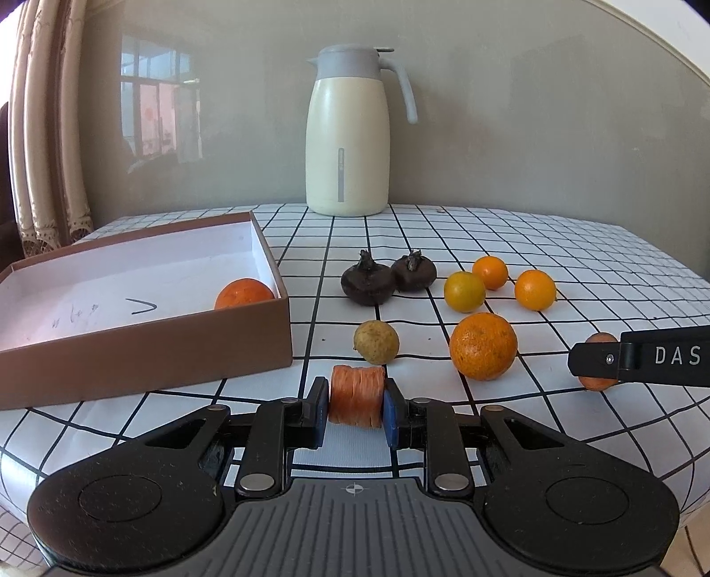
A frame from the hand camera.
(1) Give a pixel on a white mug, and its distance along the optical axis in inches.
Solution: There isn't a white mug in this view.
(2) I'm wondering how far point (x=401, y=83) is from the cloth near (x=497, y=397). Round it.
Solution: Approximately 18 in.
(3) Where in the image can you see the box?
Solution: (x=222, y=343)
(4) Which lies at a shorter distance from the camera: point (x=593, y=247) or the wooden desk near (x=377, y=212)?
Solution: I don't see a wooden desk.
